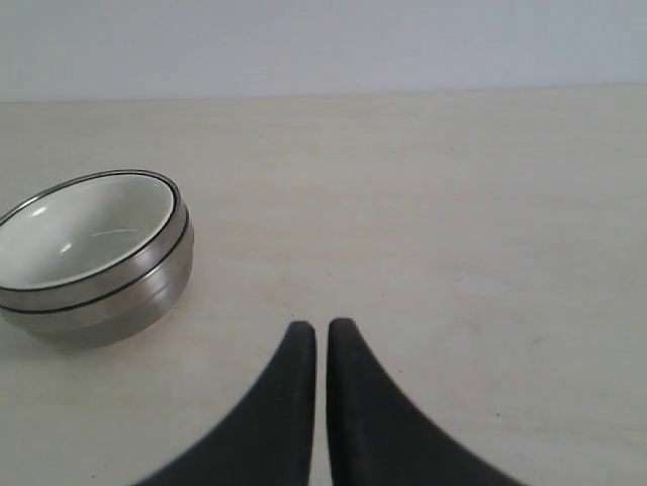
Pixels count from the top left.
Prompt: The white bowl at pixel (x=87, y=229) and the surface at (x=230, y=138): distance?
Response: Around 10.6 inches.

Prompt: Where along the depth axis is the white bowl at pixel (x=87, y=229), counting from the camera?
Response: Roughly 15.7 inches.

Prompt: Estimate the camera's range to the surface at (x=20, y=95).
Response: That's 30.9 inches.

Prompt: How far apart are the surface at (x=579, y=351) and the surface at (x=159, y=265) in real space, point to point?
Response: Around 10.7 inches.

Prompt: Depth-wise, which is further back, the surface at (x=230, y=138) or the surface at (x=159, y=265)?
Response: I'd go with the surface at (x=230, y=138).

